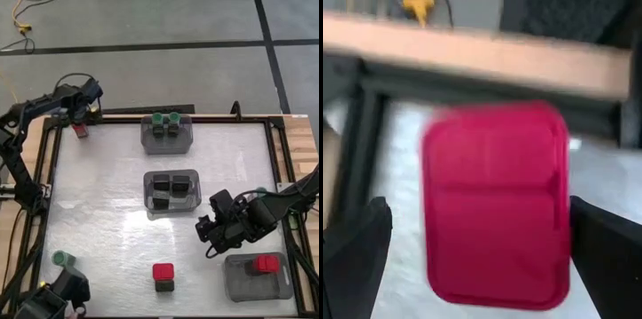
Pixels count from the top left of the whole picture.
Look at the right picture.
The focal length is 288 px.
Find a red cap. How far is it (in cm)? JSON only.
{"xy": [498, 204], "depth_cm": 9.3}
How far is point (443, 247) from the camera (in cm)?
9.8
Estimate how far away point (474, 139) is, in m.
0.094
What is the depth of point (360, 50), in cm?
19.2
